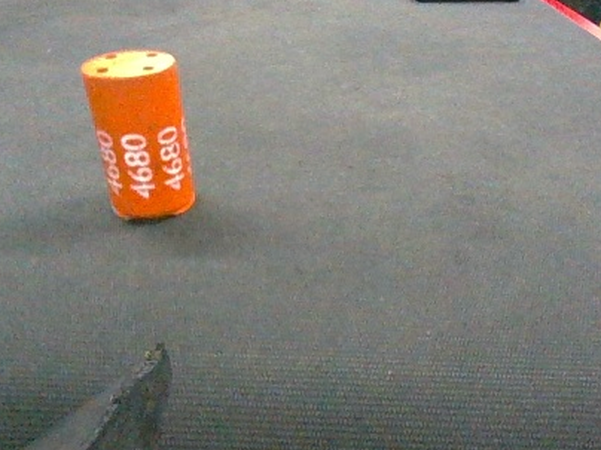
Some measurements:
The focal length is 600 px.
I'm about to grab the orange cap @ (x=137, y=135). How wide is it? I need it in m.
0.043 meters

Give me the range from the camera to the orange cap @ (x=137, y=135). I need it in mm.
291 millimeters

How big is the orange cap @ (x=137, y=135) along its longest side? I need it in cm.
8.7 centimeters

